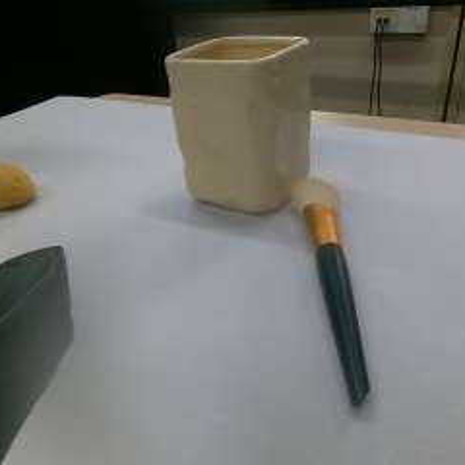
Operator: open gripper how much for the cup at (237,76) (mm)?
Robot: 96 mm.
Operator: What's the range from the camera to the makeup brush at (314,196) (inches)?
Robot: 11.4 in.
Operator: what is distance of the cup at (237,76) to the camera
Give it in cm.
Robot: 25.1 cm.
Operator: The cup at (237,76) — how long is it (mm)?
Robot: 135 mm.
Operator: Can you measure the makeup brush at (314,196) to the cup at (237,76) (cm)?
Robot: 9.5 cm.
